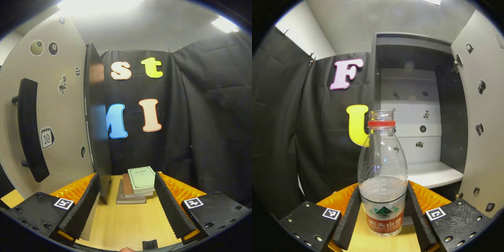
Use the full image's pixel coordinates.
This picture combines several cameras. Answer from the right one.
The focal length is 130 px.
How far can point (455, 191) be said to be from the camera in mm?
374

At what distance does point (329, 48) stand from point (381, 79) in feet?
9.87

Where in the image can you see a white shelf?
(432, 174)

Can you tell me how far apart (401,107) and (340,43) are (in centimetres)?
313.8

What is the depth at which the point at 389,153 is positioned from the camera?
0.12 m

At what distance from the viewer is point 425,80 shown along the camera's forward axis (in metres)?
0.65

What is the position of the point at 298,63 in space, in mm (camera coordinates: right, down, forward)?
(-903, -786, 994)

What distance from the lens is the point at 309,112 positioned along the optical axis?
3.222 ft

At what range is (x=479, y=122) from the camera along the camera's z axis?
287 millimetres

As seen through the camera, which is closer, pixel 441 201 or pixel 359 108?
pixel 441 201

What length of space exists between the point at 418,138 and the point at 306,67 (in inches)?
58.18

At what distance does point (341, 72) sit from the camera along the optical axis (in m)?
1.01

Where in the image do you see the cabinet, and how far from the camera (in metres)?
(415, 98), 0.651 metres

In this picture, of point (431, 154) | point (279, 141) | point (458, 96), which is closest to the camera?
point (458, 96)

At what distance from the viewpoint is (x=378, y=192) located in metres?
0.11

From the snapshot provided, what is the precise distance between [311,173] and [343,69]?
1131 mm

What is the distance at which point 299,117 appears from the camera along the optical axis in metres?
1.01

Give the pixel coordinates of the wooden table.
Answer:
[384, 249]

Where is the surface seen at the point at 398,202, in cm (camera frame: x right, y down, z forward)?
(2.2, 9.7, 11.1)

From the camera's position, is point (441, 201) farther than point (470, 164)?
No
